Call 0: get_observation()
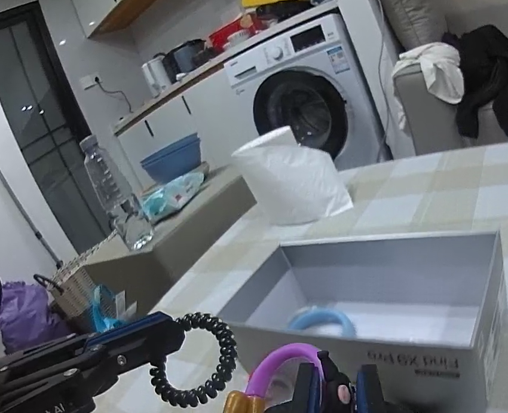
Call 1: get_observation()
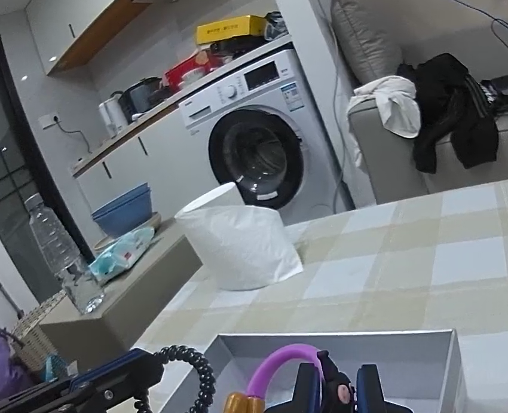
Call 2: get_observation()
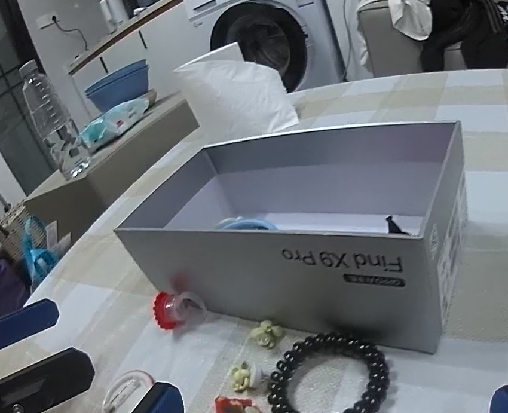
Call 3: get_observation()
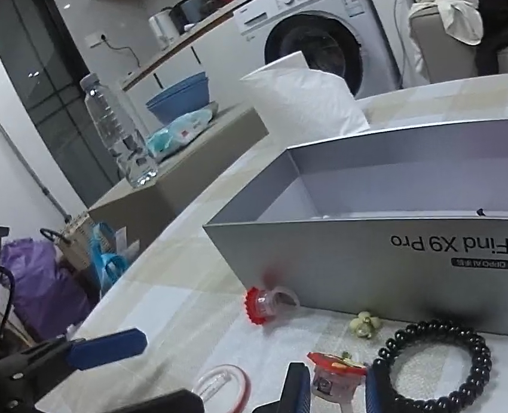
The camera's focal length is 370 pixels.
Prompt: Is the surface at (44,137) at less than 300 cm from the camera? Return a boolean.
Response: True

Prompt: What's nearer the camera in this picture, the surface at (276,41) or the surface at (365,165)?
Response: The surface at (365,165)

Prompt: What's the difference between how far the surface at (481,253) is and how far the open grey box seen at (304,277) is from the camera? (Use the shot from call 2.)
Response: 2 cm

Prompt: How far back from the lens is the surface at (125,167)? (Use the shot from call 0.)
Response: 251 cm

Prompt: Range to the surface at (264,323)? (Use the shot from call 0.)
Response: 28 cm

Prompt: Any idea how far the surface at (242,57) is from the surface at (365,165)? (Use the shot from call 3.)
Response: 166 cm

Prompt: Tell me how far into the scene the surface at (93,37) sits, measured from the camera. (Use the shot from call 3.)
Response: 221 cm

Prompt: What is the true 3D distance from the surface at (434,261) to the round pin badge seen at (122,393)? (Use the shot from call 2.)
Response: 18 cm

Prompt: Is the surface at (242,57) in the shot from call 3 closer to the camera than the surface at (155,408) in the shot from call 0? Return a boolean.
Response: False

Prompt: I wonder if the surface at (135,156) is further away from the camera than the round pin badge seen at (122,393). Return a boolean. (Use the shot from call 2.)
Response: True

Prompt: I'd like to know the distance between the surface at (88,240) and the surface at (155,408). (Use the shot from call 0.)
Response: 222 cm

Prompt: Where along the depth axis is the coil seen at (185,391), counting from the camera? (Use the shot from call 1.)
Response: 24 cm

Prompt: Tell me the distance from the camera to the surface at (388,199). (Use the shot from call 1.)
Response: 122 cm

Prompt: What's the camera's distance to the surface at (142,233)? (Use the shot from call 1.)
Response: 75 cm

